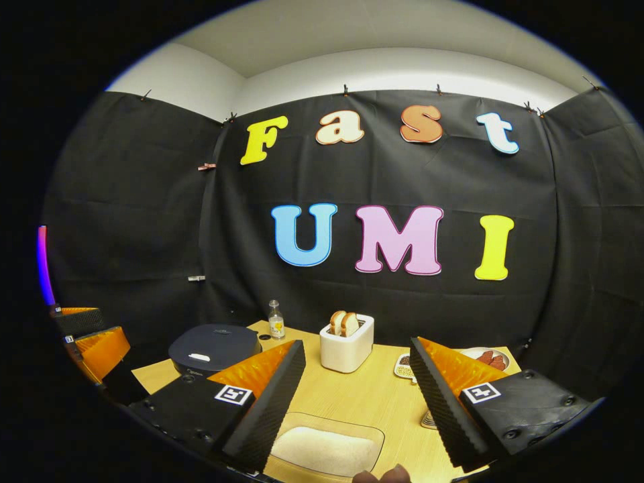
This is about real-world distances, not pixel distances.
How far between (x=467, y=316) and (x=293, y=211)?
0.926 m

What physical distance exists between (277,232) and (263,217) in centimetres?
11.5

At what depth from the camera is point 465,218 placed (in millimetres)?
722

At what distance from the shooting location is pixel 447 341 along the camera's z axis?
720 mm

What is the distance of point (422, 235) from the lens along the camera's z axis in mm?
780

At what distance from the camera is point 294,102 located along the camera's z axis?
3.266 ft

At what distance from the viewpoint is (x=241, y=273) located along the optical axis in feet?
3.294

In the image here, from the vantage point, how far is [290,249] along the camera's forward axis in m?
0.960

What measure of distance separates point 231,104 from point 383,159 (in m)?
1.226

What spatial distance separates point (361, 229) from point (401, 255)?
0.668ft

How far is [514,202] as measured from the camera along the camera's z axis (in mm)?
638

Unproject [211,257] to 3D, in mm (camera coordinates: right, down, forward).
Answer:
(-602, 90, 1056)

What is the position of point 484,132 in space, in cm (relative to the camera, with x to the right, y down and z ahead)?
(73.3, -61.1, 67.8)

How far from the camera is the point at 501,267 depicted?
2.152ft

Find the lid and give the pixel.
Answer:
(199, 357)

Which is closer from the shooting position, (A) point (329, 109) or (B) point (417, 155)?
(B) point (417, 155)

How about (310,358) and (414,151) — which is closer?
(310,358)
